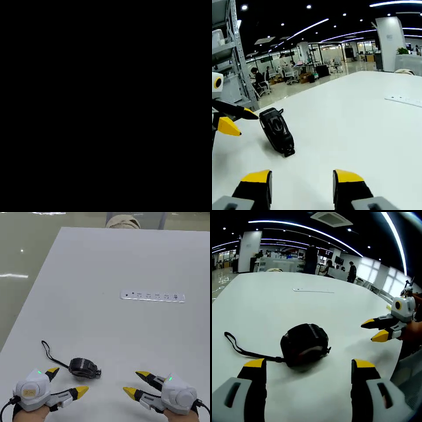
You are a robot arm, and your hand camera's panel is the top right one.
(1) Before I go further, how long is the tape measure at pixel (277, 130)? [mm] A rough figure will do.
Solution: 105 millimeters
